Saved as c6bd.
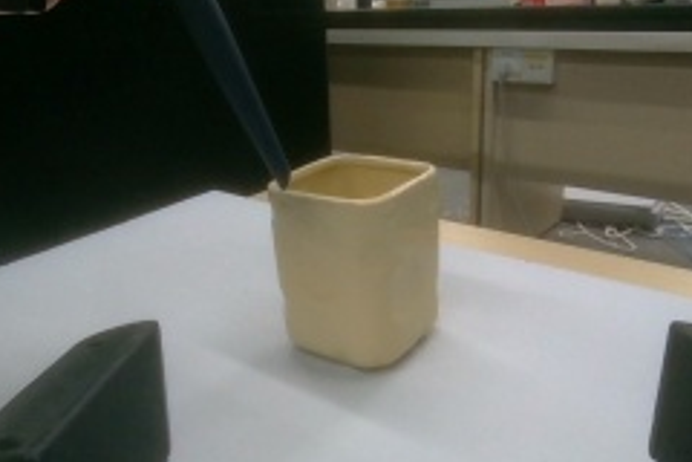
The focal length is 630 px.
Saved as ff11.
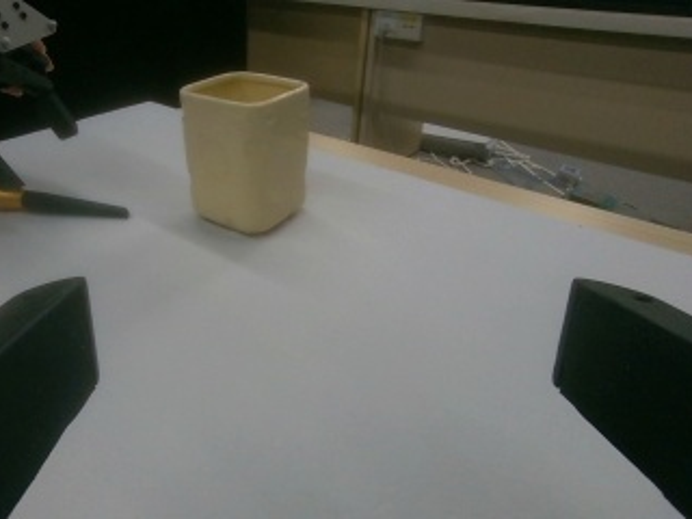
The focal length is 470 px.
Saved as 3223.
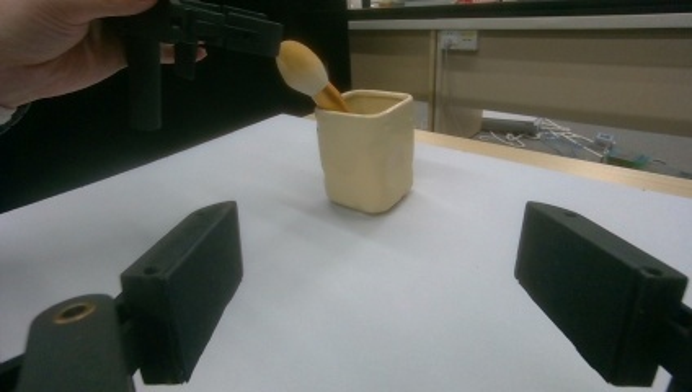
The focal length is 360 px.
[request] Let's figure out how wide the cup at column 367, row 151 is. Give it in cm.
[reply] The width across the cup at column 367, row 151 works out to 10 centimetres.
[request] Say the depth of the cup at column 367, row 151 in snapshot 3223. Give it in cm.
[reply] Measured from the camera, the cup at column 367, row 151 in snapshot 3223 is 33 centimetres away.
